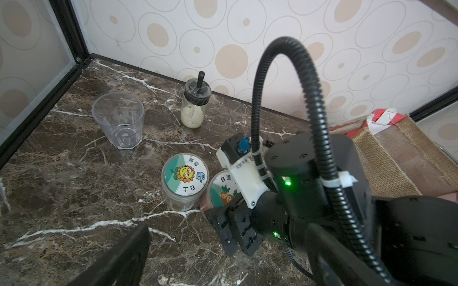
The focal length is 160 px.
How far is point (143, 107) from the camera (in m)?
0.322
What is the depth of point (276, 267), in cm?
34.0
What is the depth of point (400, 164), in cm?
39.8
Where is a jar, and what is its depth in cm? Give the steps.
Location: (185, 170)
Opposite edges: (184, 153), (184, 211)
Apparent size = 211 - 153 = 58 px
Real size ≈ 10.5 cm
Distance = focal length × real size / apparent size = 160 × 10.5 / 58 = 29.0 cm
